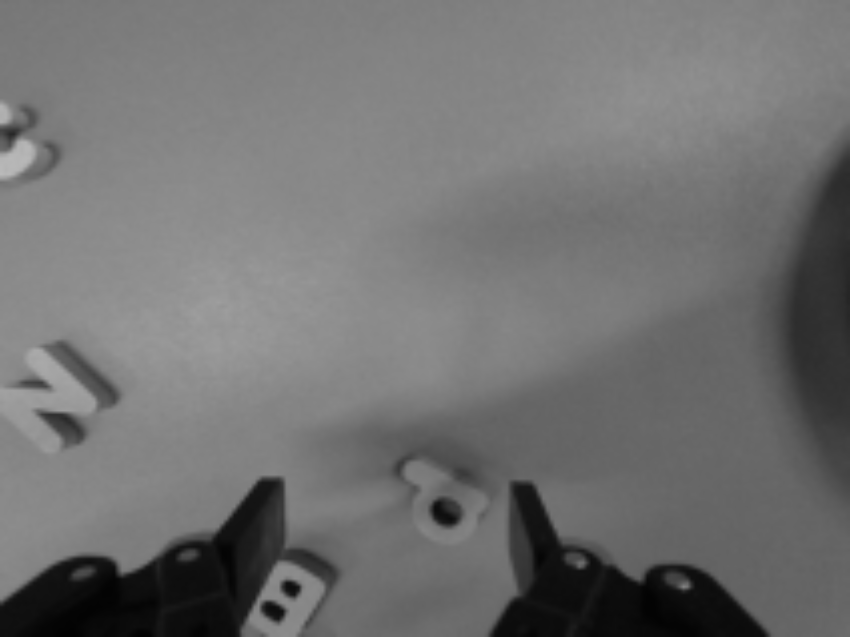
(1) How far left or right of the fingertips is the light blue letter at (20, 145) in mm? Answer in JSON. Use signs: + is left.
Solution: {"left_mm": 127}
